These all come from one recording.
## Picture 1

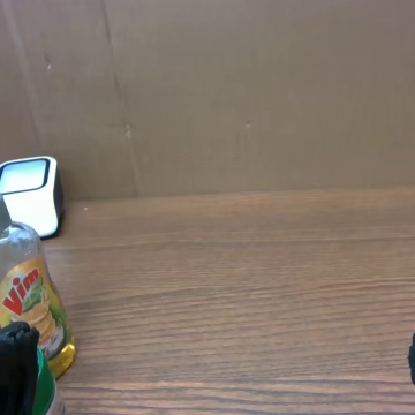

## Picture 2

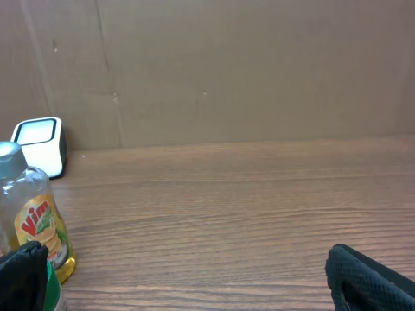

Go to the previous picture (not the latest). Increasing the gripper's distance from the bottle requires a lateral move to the right.
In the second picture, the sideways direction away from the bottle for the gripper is right.
